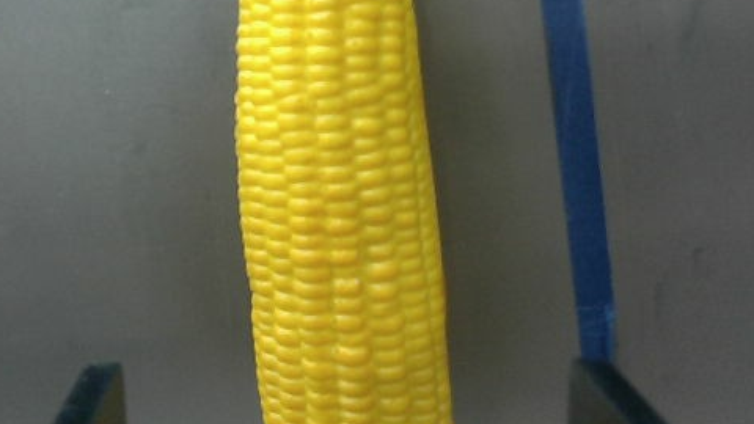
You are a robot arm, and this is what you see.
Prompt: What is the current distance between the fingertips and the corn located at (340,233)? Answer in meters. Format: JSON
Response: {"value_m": 0.032}

